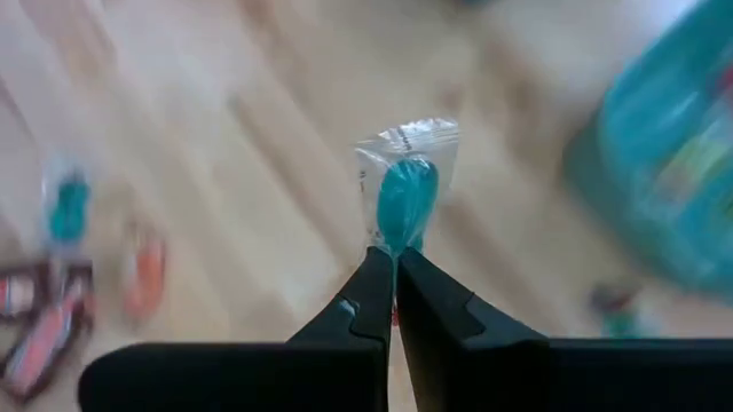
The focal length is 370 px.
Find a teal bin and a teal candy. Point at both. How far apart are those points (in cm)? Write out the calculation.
Teal bin: at (647, 165), depth ≈ 23.0 cm
Teal candy: at (408, 190), depth ≈ 10.8 cm
Gap across the image ≈ 16.5 cm
Depth gap = 23.0 - 10.8 = 12.2 cm
Straight-line distance = √(gap across the image² + depth gap²) = √(16.5² + 12.2²) = 20.5 cm
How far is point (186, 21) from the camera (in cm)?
27.9
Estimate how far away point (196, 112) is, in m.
0.267
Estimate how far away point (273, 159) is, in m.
0.257
